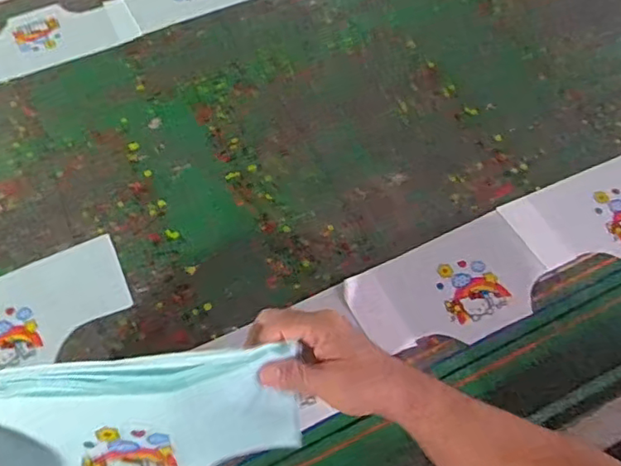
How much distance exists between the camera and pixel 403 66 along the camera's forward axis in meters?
0.901

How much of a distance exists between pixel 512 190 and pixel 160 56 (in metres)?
0.570

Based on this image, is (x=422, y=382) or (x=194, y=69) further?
(x=194, y=69)

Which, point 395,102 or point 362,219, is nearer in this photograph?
point 362,219

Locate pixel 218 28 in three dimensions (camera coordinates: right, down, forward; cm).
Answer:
(-15.3, -34.0, 94.4)

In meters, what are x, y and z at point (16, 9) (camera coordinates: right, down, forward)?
(-0.515, -0.392, 0.971)

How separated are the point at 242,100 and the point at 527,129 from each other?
1.352 feet

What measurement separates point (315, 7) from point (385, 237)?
17.96 inches

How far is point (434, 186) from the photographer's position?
792 mm

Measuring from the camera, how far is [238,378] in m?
0.484

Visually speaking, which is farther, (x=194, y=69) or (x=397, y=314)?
(x=194, y=69)

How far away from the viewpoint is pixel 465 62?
0.928 metres

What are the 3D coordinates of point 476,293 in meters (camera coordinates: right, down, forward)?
(0.199, 0.072, 0.717)

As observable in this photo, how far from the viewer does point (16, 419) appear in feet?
1.455

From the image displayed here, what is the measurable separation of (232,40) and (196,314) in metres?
0.474

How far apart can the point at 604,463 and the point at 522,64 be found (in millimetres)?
624

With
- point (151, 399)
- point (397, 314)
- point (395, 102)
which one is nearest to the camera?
point (151, 399)

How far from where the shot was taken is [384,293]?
0.716 meters

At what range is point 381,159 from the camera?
0.814m

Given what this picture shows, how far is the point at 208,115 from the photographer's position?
85.1 cm

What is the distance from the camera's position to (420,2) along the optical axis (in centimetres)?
100.0

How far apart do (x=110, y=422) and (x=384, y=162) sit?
505 mm

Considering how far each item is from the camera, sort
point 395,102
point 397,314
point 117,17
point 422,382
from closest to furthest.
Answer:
1. point 422,382
2. point 397,314
3. point 395,102
4. point 117,17
